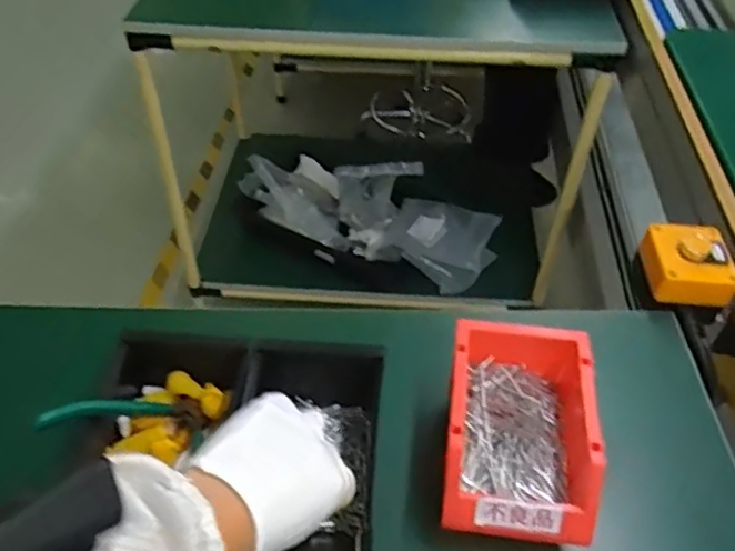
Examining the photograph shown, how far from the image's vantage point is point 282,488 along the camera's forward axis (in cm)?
38.9

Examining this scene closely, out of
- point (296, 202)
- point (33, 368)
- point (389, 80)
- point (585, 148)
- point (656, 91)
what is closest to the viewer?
point (33, 368)

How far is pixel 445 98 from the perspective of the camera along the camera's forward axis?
2.23 m

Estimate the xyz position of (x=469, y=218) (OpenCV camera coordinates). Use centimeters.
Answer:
(24.7, -13.9, 162.4)

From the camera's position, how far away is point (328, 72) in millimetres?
2450

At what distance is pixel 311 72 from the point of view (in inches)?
95.10

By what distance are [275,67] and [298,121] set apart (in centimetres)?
21.6

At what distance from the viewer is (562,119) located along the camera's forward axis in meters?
1.72

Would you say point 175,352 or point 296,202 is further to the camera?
point 296,202

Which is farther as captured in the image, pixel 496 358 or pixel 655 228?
pixel 655 228

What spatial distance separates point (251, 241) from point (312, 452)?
51.67 inches

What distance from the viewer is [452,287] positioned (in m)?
1.56

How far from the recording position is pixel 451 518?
1.565 ft

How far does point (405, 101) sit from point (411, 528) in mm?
1902

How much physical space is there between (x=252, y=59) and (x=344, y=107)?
41.6 centimetres

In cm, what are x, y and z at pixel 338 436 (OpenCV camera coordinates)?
(-2.4, 13.3, 55.4)

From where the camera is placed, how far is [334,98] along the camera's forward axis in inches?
98.10

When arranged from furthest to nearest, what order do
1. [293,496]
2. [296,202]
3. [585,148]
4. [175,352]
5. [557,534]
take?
[296,202] → [585,148] → [175,352] → [557,534] → [293,496]

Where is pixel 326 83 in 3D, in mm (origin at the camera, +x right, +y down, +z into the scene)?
(-149, -703, 2456)

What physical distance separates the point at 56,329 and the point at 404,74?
5.813 feet

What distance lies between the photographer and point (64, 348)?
2.147 feet

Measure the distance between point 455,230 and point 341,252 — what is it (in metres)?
0.28

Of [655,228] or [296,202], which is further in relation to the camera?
[296,202]
